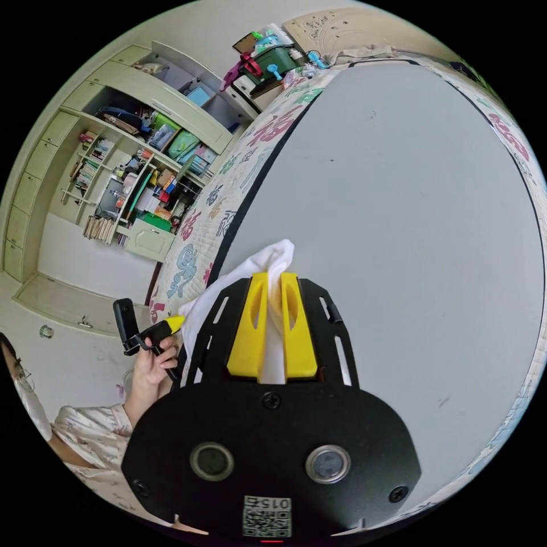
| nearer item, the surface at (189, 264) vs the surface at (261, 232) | The surface at (261, 232) |
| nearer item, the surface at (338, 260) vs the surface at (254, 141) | The surface at (338, 260) |
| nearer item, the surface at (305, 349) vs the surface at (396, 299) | The surface at (305, 349) |
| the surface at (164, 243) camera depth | 2.03 metres |
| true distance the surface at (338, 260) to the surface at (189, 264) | 0.44 metres |
